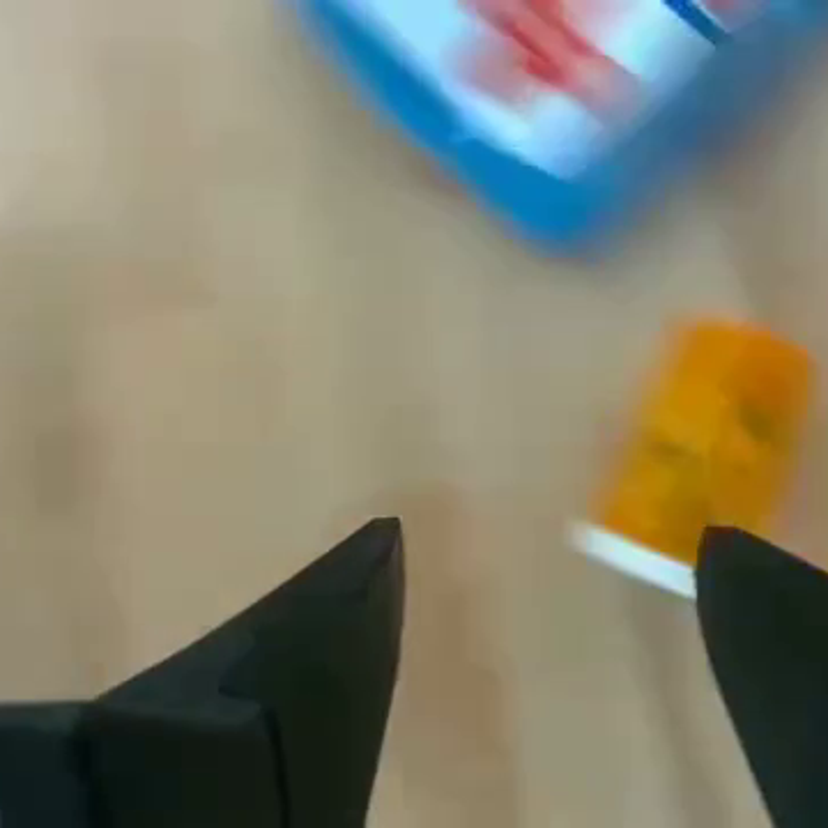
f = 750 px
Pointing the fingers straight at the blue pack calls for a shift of 1.1 cm to the right and 7.1 cm up.
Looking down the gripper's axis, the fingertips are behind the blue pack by 13.3 cm.
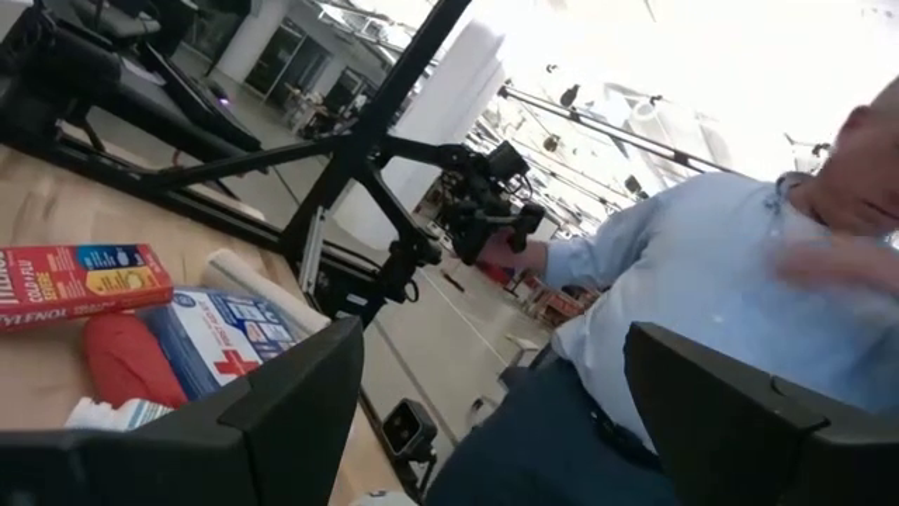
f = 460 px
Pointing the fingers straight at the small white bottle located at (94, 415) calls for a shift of 22.1 cm to the left and 12.1 cm down.
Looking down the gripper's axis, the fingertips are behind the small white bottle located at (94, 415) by 12.0 cm.
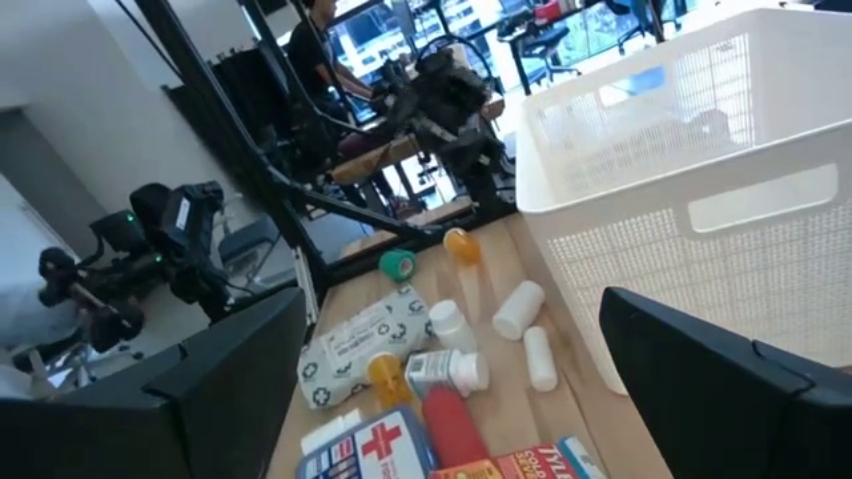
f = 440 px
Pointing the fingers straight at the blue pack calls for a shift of 4.9 cm to the left and 25.9 cm down.
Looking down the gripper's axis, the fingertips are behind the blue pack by 20.1 cm.
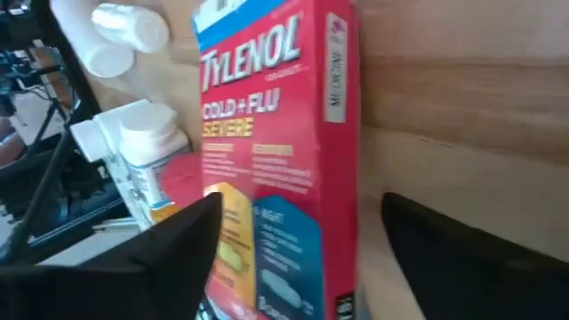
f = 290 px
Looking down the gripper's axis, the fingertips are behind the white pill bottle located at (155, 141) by 11.3 cm.
